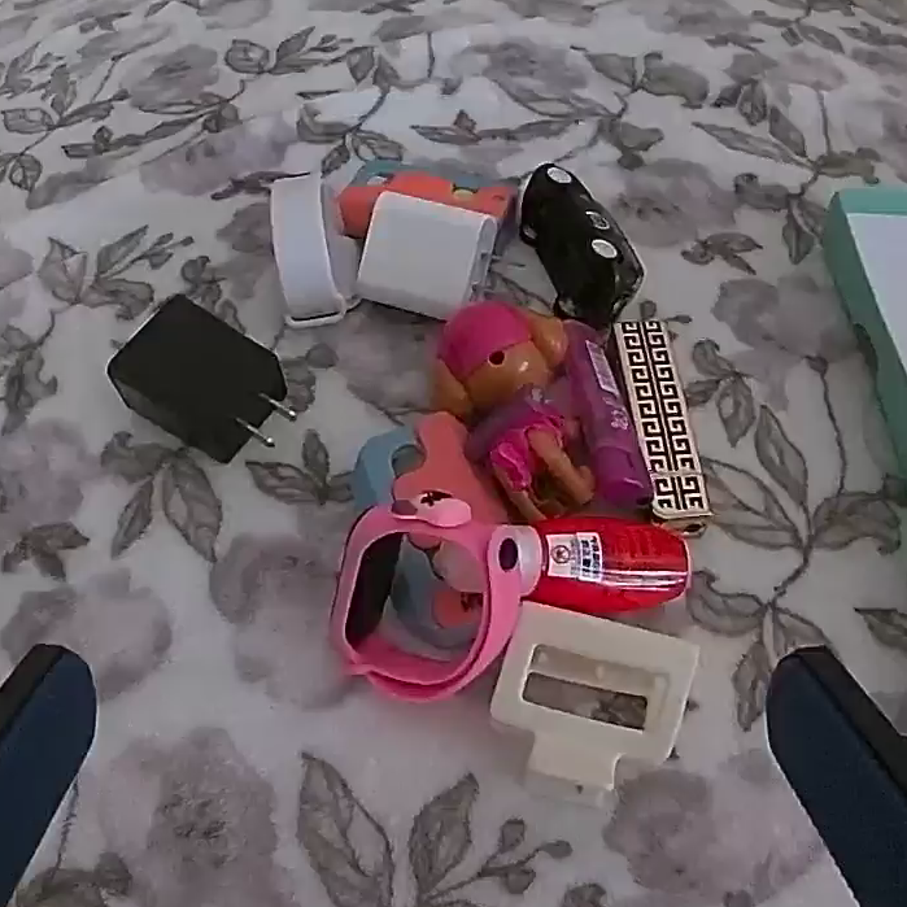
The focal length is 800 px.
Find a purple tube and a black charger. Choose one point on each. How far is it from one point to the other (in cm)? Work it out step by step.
Purple tube: at (600, 417), depth ~ 25.0 cm
Black charger: at (197, 378), depth ~ 26.9 cm
Offset across the image ~ 13.5 cm
Depth offset = 26.9 - 25.0 = 1.9 cm
Distance = sqrt(offset across the image**2 + depth offset**2) = sqrt(13.5**2 + 1.9**2) = 13.6 cm
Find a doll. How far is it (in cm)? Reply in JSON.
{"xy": [515, 404], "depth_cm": 24.2}
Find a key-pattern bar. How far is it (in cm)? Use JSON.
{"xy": [665, 430], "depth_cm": 25.6}
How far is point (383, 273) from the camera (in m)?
0.29
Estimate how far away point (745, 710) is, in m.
0.22
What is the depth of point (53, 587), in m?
0.26
